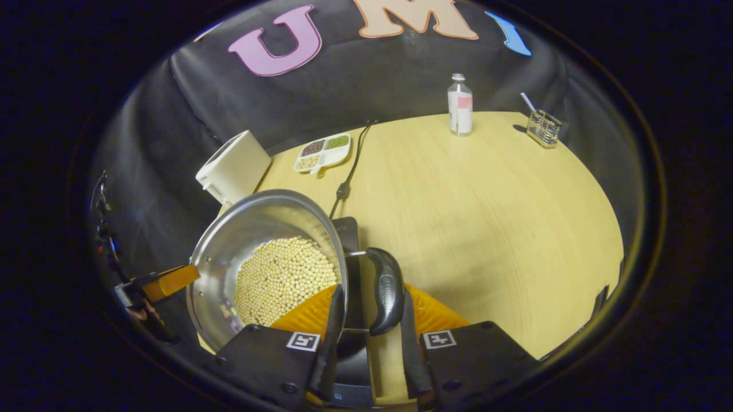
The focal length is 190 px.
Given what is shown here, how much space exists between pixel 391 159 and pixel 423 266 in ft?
0.911

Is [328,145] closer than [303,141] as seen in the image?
Yes

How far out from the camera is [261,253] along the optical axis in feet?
0.768

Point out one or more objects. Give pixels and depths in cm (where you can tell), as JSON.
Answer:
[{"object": "wire holder", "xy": [542, 129]}, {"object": "bottle", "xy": [460, 106], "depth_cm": 33.1}]

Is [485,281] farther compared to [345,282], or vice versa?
[485,281]

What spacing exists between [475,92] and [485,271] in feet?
2.046

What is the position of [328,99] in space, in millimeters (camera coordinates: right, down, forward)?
(-119, -390, 460)

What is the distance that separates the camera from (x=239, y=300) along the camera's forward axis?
7.58 inches

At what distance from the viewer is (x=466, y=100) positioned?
311 mm

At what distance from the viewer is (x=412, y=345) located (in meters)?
0.064

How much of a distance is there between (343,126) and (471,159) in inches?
16.62

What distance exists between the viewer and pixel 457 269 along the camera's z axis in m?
0.220

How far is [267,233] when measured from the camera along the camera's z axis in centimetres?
24.3

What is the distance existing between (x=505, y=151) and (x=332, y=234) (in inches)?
17.74

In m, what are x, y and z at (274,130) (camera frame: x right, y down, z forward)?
(-0.327, -0.321, 0.532)

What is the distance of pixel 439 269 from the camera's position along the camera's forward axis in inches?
9.01

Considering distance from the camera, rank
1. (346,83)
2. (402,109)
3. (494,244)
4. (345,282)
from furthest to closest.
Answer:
(402,109), (346,83), (494,244), (345,282)

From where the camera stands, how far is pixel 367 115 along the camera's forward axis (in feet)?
1.729
